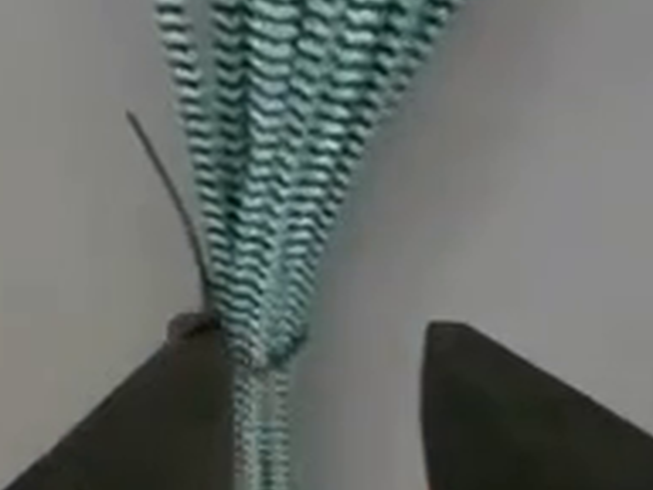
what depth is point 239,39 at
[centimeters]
12.8 centimeters.

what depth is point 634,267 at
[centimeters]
17.1 centimeters.

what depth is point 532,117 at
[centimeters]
15.2 centimeters.

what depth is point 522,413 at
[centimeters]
8.6 centimeters.

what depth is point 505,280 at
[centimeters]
17.3 centimeters.

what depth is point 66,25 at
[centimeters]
14.1 centimeters.

